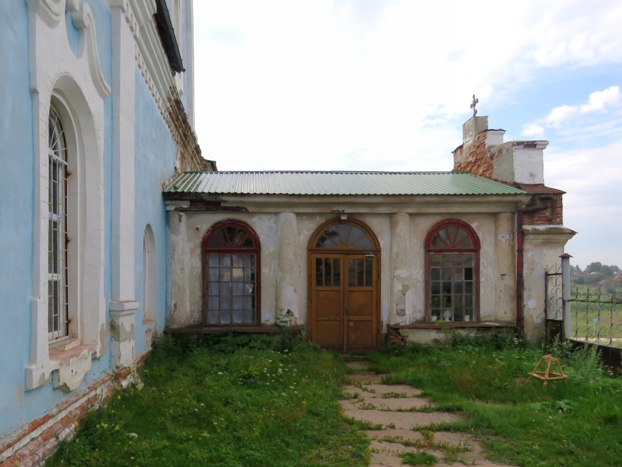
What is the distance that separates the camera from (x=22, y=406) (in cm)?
333

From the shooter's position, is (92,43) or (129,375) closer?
(92,43)

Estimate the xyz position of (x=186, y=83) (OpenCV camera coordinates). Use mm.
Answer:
(-3590, -4325, 13297)

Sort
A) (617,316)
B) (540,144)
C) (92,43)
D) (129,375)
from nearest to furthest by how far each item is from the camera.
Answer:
(92,43)
(129,375)
(617,316)
(540,144)

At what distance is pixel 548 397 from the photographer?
234 inches

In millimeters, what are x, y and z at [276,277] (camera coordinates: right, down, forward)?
(-676, 859, 9047)

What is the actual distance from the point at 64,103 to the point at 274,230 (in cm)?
505

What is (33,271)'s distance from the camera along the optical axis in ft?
11.5

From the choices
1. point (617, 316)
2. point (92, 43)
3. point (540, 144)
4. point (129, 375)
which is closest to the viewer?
point (92, 43)

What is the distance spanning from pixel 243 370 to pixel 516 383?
12.7 ft

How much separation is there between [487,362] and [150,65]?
7.19 m

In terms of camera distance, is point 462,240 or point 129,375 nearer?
point 129,375

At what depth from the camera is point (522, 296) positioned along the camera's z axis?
9.23 m

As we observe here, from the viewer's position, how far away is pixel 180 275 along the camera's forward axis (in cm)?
885

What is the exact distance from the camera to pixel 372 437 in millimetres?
4863

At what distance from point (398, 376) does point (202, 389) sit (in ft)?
10.1

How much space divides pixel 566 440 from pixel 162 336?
611 cm

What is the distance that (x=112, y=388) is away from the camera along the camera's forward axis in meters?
5.26

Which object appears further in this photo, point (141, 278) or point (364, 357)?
point (364, 357)

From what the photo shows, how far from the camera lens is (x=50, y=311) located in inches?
171

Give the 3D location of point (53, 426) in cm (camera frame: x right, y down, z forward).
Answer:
(-213, 160, 383)

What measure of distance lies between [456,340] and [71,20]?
799cm

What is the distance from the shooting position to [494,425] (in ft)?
16.8
